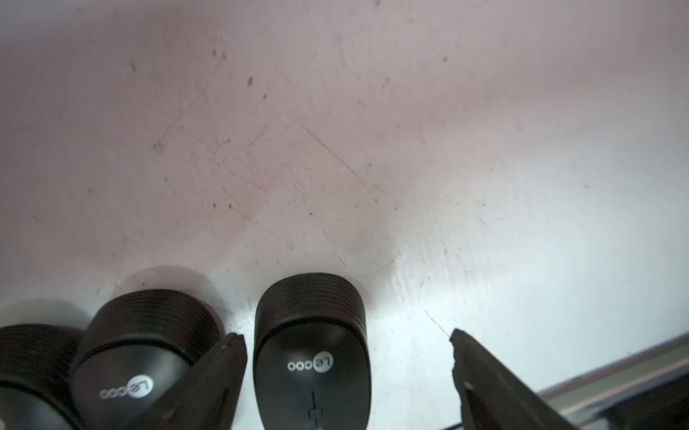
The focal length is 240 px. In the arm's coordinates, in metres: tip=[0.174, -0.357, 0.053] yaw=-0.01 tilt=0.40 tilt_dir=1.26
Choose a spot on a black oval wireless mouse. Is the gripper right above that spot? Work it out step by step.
Black oval wireless mouse: at (312, 364)
Where the gripper would land: (339, 319)
Gap right in the image ≈ -0.014 m
Gap up in the image ≈ -0.018 m
Image right, in the arm's axes = (cos(yaw), sin(yaw)) = (cos(-0.01), sin(-0.01)) = (1.000, -0.010)
Image up, in the arm's axes = (-sin(yaw), cos(yaw)) = (0.010, 1.000)
Move = gap right × image right + gap up × image up = -0.014 × (1.000, -0.010) + (-0.018) × (0.010, 1.000) = (-0.014, -0.018) m
Goal = tip + move = (0.174, -0.357) + (-0.014, -0.018) = (0.160, -0.375) m
Distance to move = √((-0.014)² + (-0.018)²) = 0.023 m
Lined up (within 0.02 m)? 0.023 ≥ 0.02, so no
